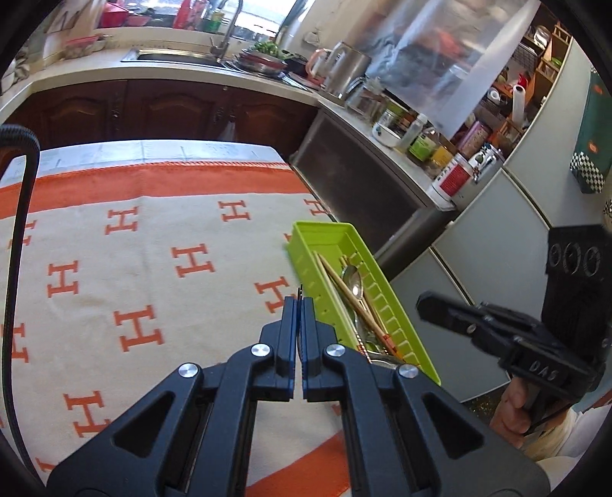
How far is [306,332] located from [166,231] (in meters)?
0.26

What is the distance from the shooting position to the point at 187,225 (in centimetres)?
29.6

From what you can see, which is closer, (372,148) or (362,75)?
(372,148)

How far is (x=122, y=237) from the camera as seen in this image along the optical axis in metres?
0.23

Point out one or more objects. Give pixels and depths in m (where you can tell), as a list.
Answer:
- green tray [306, 244]
- black cable [15, 248]
- grey fridge [497, 237]: 0.467 m

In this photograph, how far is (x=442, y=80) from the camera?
0.72 metres

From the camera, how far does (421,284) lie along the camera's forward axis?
0.66 m

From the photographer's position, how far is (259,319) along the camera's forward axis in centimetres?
25.7

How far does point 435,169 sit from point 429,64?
0.55m

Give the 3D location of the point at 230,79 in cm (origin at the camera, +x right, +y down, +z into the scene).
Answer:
(-22.6, -52.4, 61.2)

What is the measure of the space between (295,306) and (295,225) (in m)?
0.22

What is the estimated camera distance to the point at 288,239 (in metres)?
0.37

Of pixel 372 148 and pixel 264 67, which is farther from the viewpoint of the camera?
pixel 264 67

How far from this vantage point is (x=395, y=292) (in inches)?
29.12

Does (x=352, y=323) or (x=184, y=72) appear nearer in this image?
(x=352, y=323)

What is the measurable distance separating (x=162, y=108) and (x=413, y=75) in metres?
1.06

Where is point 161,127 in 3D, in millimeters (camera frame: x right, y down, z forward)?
(-456, -371, 609)

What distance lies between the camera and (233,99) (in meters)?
0.68
